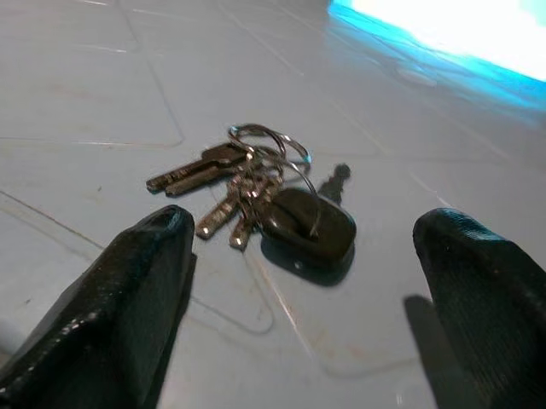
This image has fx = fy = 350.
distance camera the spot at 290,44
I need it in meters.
0.317 meters

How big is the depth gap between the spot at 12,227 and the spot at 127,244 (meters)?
0.022 meters

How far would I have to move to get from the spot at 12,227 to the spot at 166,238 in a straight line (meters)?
0.050 meters

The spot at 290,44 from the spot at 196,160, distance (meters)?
0.219 meters

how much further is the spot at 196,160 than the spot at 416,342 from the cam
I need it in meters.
0.045 meters

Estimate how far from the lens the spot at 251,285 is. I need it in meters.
0.104 meters

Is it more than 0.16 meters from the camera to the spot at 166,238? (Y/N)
N

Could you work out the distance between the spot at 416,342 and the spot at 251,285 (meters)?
0.051 meters

